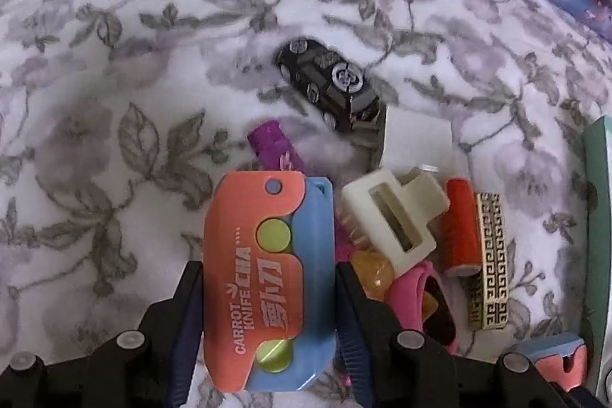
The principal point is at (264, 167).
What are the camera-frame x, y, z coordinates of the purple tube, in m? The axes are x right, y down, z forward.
(0.006, -0.015, 0.200)
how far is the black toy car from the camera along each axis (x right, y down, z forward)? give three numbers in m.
(0.035, -0.056, 0.202)
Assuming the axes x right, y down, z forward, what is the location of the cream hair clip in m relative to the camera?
(0.064, 0.021, 0.176)
